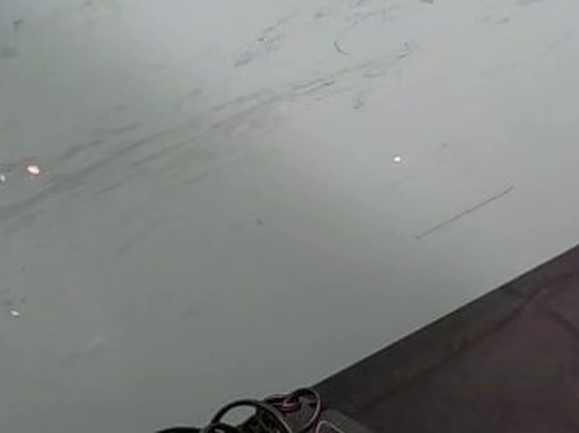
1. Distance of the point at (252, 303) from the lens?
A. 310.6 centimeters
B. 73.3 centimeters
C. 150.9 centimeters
B
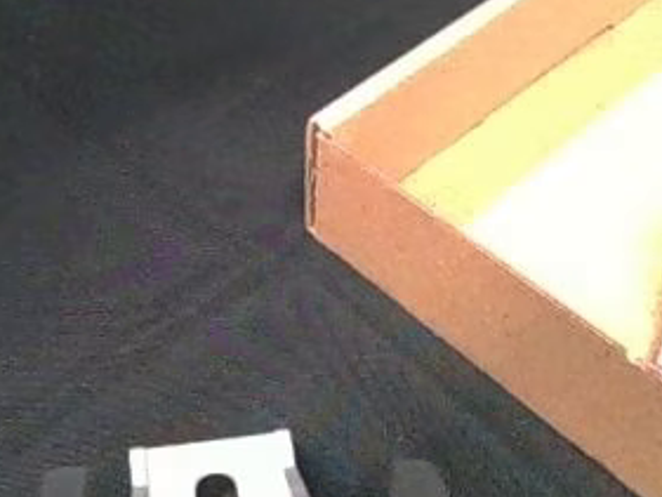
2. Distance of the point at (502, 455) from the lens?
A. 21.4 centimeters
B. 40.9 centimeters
A
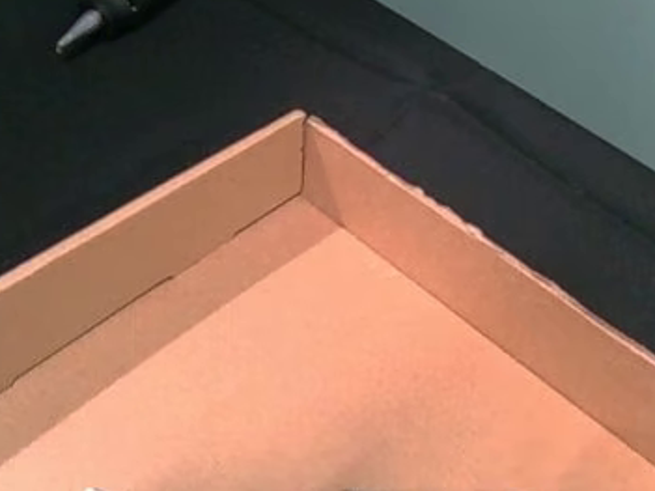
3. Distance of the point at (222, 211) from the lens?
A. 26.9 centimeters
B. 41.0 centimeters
A
